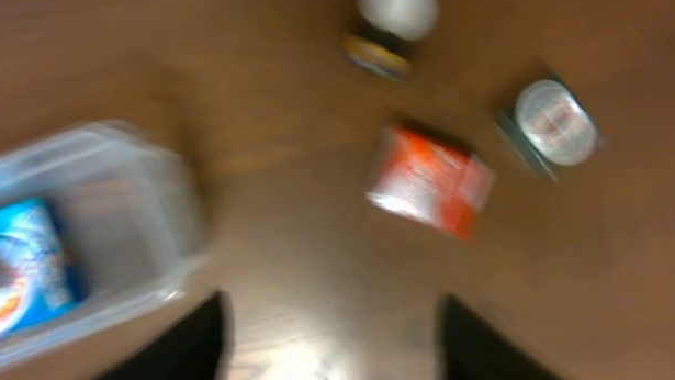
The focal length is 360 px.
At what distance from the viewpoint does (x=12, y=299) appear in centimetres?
30.0

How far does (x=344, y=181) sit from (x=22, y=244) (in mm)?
287

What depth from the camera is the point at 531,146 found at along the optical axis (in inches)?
13.10

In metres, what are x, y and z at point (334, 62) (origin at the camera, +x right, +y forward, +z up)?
(-0.003, 0.336, 0.121)

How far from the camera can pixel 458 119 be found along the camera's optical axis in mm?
340

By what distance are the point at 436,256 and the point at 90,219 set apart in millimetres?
330

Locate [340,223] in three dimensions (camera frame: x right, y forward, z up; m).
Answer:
(0.003, 0.339, -0.032)

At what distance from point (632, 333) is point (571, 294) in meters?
0.07

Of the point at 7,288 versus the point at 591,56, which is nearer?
the point at 7,288

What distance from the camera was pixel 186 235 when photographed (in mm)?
335

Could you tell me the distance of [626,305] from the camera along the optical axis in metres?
0.35

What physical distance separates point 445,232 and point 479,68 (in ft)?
0.52

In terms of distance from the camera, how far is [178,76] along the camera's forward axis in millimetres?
332

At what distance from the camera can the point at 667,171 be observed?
0.35 m

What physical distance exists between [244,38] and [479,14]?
0.22m

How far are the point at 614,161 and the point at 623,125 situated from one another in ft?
0.12

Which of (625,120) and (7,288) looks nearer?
(7,288)

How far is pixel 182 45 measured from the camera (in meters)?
0.33

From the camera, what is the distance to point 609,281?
1.146 ft

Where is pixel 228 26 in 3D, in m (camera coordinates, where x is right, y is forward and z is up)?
(-0.103, 0.333, 0.154)
